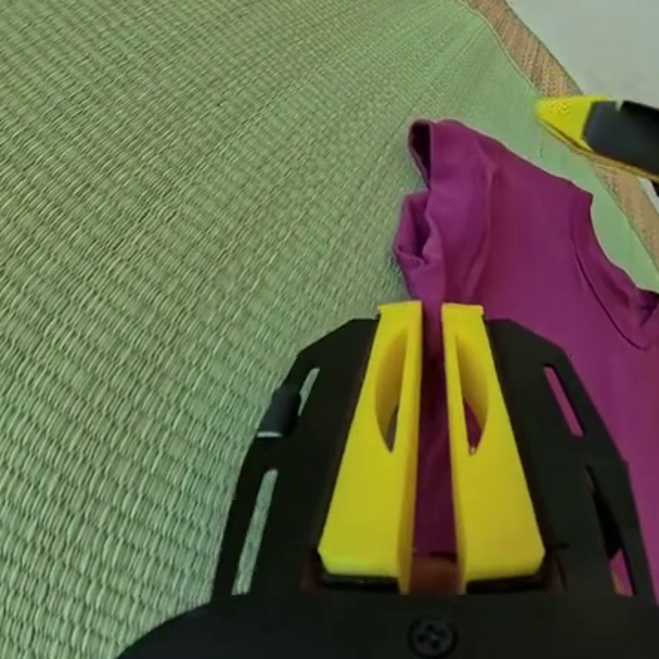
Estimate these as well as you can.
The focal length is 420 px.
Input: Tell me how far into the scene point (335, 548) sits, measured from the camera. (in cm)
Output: 6.6 cm, roughly.
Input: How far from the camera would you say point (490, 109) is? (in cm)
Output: Somewhere near 37.2 cm.
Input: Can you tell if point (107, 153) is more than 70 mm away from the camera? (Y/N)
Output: Y
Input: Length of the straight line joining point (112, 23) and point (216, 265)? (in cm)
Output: Roughly 14.8 cm.
